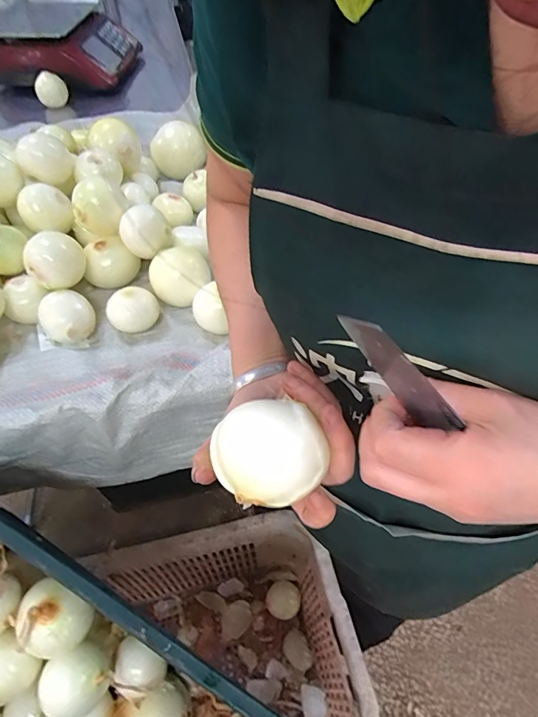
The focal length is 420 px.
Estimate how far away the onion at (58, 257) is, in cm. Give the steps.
Edge pixels: (23, 260), (86, 260)
True size ≈ 8.4 cm
Apparent size = 86 - 23 = 63 px
Depth = focal length × true size / apparent size = 420 × 8.4 / 63 = 56.0 cm
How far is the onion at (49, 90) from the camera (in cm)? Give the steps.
Edge pixels: (51, 72), (51, 109)
True size ≈ 9.4 cm
Apparent size = 109 - 72 = 37 px
Depth = focal length × true size / apparent size = 420 × 9.4 / 37 = 106.7 cm
